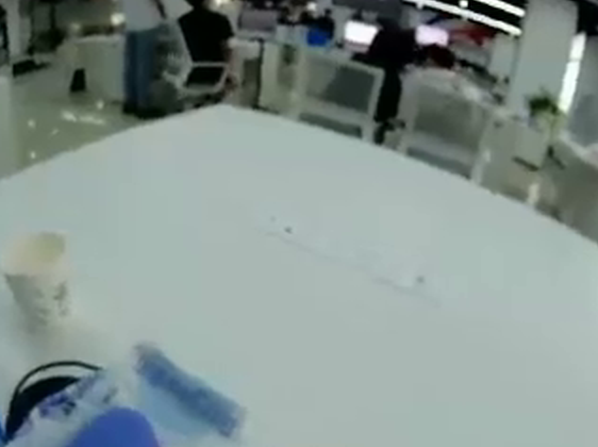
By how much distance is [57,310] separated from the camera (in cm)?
32.4

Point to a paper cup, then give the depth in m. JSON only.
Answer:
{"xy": [36, 276], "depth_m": 0.288}

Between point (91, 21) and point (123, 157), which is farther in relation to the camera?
point (91, 21)

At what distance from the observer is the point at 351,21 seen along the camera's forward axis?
3.061 meters

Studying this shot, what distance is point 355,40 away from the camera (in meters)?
3.091

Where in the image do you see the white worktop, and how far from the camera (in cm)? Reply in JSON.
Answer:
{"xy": [527, 385], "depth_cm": 38.5}

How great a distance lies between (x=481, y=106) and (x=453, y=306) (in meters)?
1.803

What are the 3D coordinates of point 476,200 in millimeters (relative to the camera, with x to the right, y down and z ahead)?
(417, -64, 879)

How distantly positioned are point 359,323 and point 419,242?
0.251m

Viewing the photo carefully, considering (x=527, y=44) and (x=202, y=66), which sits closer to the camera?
(x=202, y=66)

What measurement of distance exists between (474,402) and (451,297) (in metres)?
0.179

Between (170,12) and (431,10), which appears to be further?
(431,10)

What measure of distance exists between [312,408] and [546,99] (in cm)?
351.8

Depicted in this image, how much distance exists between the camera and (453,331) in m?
0.446

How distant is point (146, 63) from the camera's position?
128.80 inches

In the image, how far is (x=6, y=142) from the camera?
1.685 m

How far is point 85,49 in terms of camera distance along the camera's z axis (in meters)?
3.976

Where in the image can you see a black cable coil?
(31,393)

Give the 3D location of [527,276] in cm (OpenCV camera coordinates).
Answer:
(40.0, 7.4, 61.3)

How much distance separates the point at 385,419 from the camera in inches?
12.58
